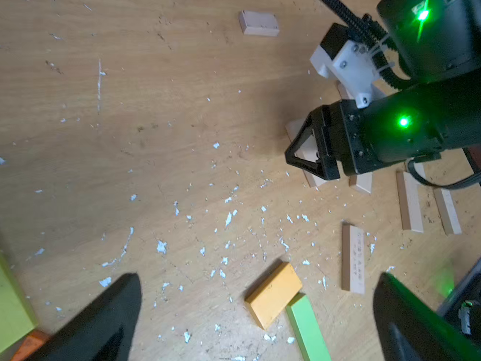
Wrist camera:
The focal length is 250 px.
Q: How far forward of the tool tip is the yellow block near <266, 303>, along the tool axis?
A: ~3.7 in.
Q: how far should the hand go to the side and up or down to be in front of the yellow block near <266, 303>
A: 0.6 in to the right / 6.3 in down.
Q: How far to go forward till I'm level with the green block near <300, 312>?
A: ~3.9 in.
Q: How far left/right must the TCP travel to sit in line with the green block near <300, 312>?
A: 2.1 in to the right.
